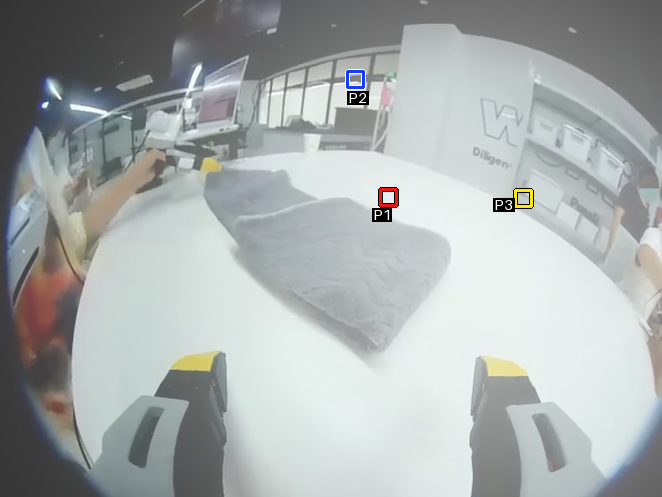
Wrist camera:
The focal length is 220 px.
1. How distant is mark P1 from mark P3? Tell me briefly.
Approximately 1.797 m.
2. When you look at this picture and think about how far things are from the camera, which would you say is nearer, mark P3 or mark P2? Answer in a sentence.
Mark P3 is in front.
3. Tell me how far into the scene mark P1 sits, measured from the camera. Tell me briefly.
Roughly 0.468 m.
